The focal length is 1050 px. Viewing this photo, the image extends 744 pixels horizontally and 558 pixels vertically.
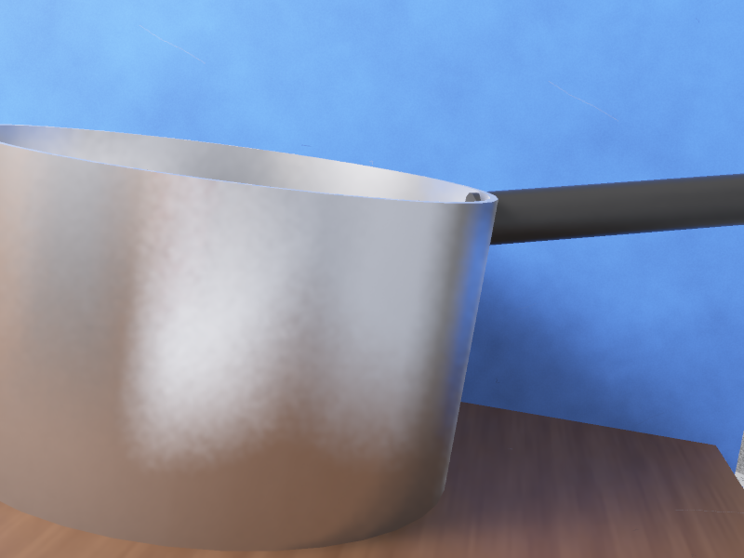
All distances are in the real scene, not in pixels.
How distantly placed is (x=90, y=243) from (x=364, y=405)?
0.099 m

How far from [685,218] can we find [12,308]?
26.7 cm

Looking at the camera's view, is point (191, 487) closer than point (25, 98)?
Yes

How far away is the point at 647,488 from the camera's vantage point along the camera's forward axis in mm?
447

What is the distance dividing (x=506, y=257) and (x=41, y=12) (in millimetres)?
270

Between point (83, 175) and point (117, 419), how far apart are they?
0.075m

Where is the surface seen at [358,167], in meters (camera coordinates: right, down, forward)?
(-0.006, -0.052, 0.490)

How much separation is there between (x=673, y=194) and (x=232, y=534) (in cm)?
22.8

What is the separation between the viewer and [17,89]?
1.804ft

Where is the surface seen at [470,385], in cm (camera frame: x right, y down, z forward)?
(5.0, 5.5, 54.0)

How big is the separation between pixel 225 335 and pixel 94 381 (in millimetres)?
43

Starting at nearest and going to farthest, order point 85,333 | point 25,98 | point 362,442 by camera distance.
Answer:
point 85,333 → point 362,442 → point 25,98

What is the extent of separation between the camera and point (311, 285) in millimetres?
318

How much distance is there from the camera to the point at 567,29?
50.9 centimetres

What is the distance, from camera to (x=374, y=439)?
1.130 feet

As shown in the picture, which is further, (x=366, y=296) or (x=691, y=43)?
(x=691, y=43)

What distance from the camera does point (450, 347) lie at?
36.7cm

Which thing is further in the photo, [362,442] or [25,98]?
[25,98]

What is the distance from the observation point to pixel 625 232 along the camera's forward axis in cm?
43.7

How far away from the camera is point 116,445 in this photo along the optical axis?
1.056ft

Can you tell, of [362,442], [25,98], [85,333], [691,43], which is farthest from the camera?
[25,98]

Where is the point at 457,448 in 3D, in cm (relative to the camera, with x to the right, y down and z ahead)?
(3.8, 7.5, 46.4)

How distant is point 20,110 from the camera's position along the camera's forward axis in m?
0.551
